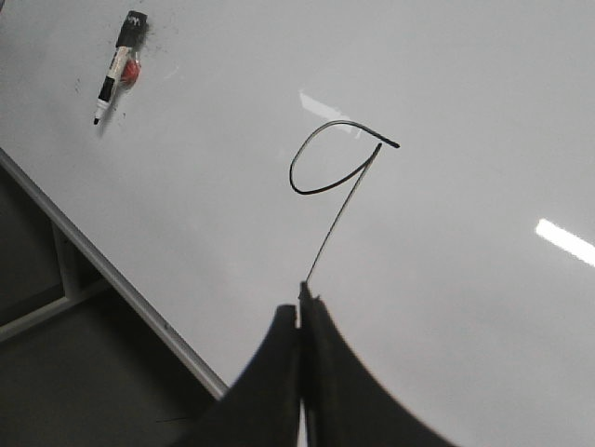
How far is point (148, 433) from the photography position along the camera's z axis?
3.427ft

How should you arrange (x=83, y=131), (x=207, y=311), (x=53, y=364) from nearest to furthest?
(x=207, y=311) < (x=83, y=131) < (x=53, y=364)

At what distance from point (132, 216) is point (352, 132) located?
0.936 feet

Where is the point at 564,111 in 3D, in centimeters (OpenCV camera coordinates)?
(19.4, -7.3, 33.2)

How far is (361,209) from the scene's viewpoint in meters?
0.408

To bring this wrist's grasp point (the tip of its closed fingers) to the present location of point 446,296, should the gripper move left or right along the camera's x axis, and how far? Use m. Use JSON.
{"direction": "right", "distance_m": 0.117}

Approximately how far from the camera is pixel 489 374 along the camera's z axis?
340mm

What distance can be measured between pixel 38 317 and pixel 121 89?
86.3cm

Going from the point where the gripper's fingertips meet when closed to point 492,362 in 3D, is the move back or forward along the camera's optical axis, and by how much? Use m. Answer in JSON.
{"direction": "forward", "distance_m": 0.223}

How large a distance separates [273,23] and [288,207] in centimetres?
18.7

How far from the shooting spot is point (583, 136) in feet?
1.064

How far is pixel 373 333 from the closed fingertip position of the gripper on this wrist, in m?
0.289

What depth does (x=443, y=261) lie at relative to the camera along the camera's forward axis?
1.201 ft

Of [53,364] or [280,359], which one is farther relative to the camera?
[53,364]

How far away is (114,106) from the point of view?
56.7 cm

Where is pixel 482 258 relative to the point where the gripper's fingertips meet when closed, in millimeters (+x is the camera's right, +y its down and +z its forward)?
(140, 3, 235)

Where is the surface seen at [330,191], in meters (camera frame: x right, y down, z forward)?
(0.033, -0.020, 0.424)

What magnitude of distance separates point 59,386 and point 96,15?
932 millimetres

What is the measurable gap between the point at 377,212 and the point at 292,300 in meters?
0.116

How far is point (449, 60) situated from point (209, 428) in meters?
0.376

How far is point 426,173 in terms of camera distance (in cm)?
38.0

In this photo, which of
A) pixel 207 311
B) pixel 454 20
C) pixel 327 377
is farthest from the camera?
pixel 207 311

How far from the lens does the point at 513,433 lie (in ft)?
1.073

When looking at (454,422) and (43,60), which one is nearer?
(454,422)

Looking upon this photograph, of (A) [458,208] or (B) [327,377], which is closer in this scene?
(B) [327,377]

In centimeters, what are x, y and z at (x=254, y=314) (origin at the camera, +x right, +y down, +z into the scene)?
(-4.0, 10.0, 45.2)

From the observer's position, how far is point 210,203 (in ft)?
1.605
